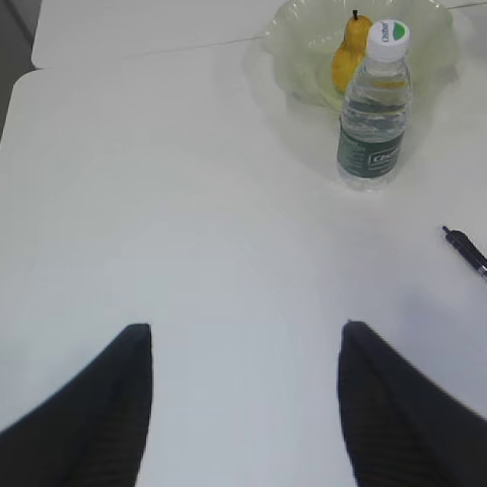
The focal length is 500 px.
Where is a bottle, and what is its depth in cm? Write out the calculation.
Position in the image: (379, 91)
Endpoints: (344, 97), (409, 112)
Size in pixels = sqrt((409 - 344)**2 + (112 - 97)**2) = 67 px
Physical size ~ 5.7 cm
Depth = focal length * physical size / size in pixels = 500 * 5.7 / 67 = 42.5 cm
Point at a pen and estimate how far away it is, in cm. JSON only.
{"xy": [461, 242], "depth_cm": 47.3}
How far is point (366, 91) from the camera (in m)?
0.422
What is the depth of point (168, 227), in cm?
53.3
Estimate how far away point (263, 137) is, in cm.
58.1
